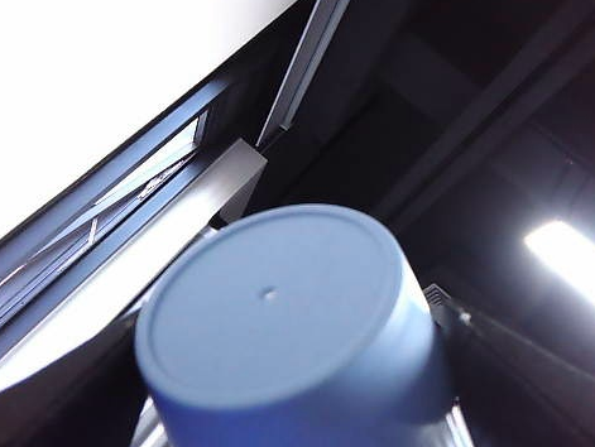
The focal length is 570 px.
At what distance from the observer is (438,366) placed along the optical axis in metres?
0.11

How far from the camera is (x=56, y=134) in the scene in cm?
111.5

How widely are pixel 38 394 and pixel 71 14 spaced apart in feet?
3.13

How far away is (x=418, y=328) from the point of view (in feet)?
0.35

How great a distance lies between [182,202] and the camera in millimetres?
3144

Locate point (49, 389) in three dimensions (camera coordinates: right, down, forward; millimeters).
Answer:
(-39, 26, 92)

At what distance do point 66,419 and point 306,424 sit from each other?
0.126 ft

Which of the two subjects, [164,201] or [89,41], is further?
[164,201]

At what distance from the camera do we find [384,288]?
10.6 centimetres

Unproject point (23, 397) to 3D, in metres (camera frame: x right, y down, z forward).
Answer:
(-0.042, 0.027, 0.090)

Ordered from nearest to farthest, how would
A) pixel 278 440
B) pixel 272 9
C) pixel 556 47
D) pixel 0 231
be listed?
pixel 278 440, pixel 0 231, pixel 272 9, pixel 556 47

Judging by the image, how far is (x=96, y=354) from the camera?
0.348 feet

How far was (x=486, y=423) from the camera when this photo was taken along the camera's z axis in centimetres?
11.2

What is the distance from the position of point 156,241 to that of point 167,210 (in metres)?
0.20

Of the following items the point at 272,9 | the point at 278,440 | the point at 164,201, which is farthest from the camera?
the point at 164,201

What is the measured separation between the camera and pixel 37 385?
93 mm

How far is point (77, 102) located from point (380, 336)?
43.88 inches

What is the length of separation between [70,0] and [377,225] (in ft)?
3.02

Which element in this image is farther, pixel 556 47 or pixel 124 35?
pixel 556 47

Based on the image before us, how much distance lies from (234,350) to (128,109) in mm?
1239

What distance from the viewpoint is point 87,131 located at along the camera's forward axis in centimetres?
120.2

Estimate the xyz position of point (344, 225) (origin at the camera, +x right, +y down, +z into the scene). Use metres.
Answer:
(0.010, 0.000, 0.124)

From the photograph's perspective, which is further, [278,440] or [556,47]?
[556,47]
